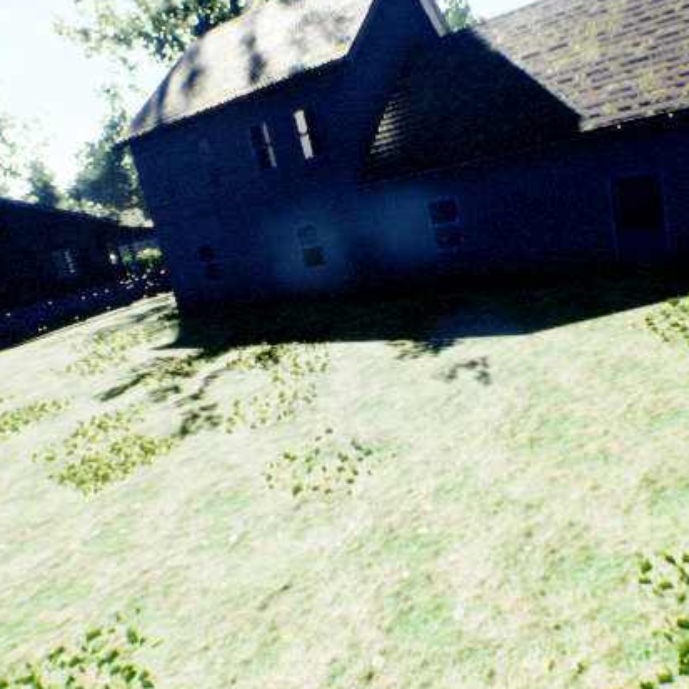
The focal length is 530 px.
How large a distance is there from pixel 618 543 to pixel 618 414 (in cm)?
228

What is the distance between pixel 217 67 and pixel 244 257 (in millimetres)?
7431

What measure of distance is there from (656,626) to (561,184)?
1155 centimetres

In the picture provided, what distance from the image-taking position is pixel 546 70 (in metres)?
13.8

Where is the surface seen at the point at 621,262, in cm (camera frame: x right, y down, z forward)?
(724, -216, 1328)

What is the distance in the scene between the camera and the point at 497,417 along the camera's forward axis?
685 cm

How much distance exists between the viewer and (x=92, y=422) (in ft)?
34.7

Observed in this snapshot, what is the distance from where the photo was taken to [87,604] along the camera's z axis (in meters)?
5.37

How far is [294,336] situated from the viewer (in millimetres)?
13618

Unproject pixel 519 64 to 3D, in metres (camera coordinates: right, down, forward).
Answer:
(5.13, -8.22, 14.63)

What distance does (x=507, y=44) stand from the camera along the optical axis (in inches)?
609

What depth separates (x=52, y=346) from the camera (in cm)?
2128

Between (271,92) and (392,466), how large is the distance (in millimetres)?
14071

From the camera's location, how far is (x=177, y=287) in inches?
882

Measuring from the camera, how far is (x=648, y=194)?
18225 mm

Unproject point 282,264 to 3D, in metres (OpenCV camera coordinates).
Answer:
(-2.12, -2.90, 18.85)

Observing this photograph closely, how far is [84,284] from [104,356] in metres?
17.4

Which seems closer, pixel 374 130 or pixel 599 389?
pixel 599 389

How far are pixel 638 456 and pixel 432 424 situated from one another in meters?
2.55

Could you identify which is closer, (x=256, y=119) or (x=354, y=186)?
(x=354, y=186)

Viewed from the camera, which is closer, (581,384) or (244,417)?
(581,384)

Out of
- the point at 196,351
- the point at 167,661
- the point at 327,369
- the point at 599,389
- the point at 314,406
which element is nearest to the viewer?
the point at 167,661

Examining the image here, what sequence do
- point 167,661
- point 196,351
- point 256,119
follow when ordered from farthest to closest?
point 256,119 > point 196,351 > point 167,661
